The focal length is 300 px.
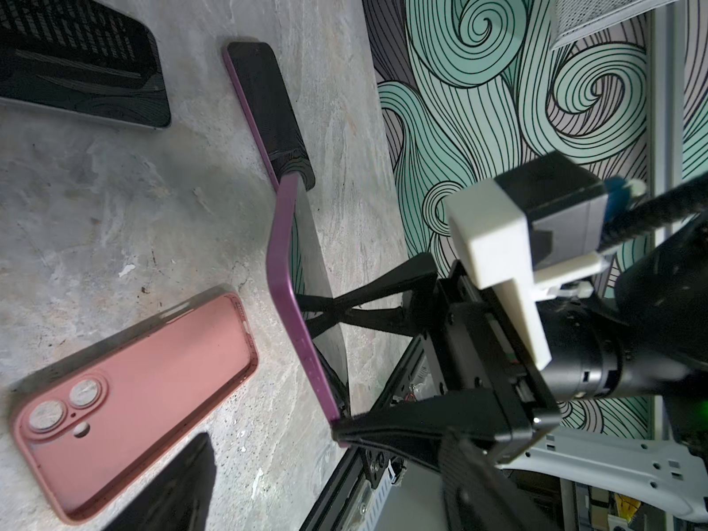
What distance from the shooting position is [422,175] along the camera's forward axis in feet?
2.235

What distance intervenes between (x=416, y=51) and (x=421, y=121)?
0.401ft

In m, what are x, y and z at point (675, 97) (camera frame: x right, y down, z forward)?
(0.453, -0.223, 0.477)

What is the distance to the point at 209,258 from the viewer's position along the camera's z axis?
0.239 metres

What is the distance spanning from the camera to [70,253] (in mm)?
159

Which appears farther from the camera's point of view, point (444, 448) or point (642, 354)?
point (642, 354)

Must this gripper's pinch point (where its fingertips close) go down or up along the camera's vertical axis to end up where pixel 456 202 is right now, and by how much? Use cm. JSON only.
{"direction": "up", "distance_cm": 7.6}

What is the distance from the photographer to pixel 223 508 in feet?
0.742

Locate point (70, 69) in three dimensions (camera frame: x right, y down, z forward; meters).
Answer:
(-0.167, -0.108, 0.162)

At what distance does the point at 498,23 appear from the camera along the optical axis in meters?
0.561

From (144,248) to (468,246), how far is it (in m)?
0.205

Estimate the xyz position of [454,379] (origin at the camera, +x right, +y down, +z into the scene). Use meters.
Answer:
(0.062, 0.068, 0.193)

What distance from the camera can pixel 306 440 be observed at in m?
0.321

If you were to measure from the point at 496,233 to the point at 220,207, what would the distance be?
0.224 m

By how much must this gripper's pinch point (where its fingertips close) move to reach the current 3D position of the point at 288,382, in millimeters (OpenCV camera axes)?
(-61, 62, 214)

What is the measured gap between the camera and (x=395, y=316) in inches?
8.61

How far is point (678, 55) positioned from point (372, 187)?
44.5cm

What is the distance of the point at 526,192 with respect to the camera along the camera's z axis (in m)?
0.113

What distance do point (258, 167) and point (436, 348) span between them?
23.0cm

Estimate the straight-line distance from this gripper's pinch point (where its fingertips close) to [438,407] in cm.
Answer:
6.9

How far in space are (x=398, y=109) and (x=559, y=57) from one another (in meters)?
0.275

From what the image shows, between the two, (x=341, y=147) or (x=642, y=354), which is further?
(x=341, y=147)

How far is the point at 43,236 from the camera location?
0.150 metres

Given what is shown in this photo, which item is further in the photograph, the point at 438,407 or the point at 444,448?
the point at 438,407

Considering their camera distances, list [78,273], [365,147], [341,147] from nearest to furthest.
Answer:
[78,273], [341,147], [365,147]

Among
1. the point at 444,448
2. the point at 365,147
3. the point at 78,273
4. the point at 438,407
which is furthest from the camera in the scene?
the point at 365,147

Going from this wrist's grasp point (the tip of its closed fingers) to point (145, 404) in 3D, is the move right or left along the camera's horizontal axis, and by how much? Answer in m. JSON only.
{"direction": "left", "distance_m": 0.130}
